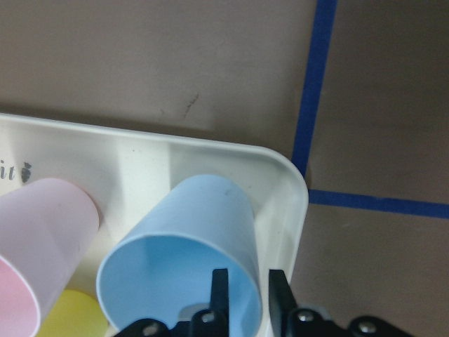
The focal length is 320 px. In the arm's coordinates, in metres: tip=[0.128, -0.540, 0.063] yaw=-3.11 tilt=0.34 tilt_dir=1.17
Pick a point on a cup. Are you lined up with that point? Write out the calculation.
Cup: at (49, 224)
Spot straight below the gripper: (251, 286)
Gap right in the picture: about -0.115 m
Gap up in the picture: about 0.018 m
Picture right, in the arm's axes = (cos(yaw), sin(yaw)) = (cos(-3.11), sin(-3.11)) = (-1.000, -0.032)
Picture up, in the arm's axes = (-sin(yaw), cos(yaw)) = (0.032, -1.000)
Move = gap right * picture right + gap up * picture up = -0.115 * (-1.000, -0.032) + 0.018 * (0.032, -1.000) = (0.116, -0.014) m
Goal = tip + move = (0.128, -0.540) + (0.116, -0.014) = (0.244, -0.554) m
Length of the move = sqrt(0.116^2 + (-0.014)^2) = 0.117 m
Lined up (within 0.02 m)? 0.117 >= 0.02, so no
